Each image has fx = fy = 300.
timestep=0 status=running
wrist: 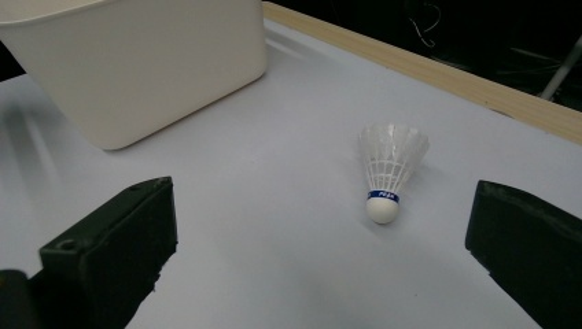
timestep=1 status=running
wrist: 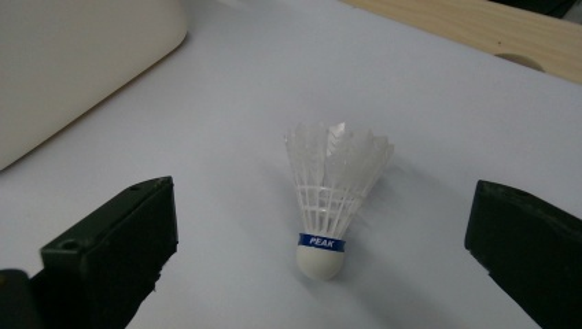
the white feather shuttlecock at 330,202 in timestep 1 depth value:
15.5 cm.
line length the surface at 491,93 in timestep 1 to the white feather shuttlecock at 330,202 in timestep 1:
14.9 cm.
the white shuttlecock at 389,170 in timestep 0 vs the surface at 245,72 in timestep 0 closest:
The white shuttlecock at 389,170 in timestep 0.
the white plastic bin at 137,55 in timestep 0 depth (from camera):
28.1 cm.
